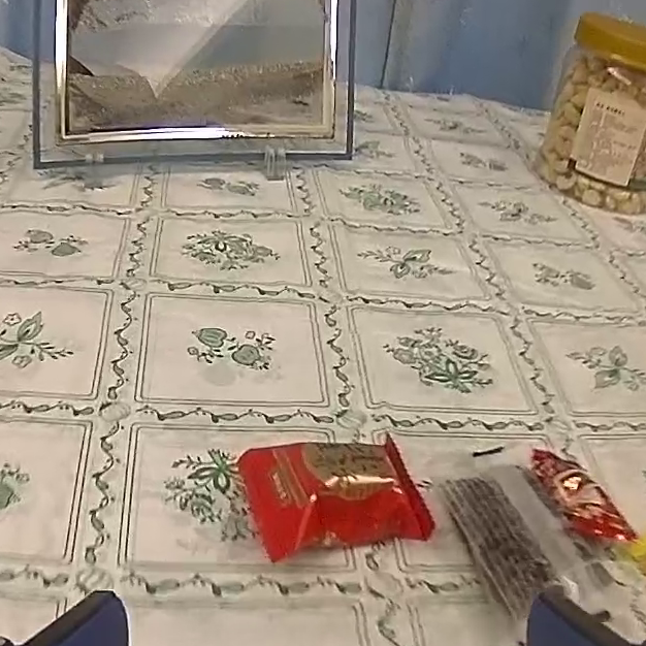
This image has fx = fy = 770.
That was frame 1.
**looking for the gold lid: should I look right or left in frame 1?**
right

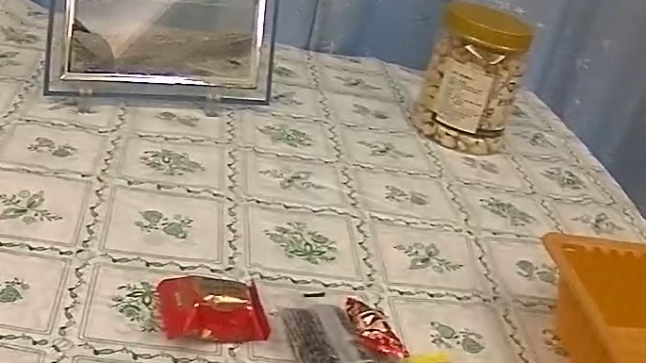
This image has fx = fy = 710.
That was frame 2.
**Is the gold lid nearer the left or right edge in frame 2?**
right

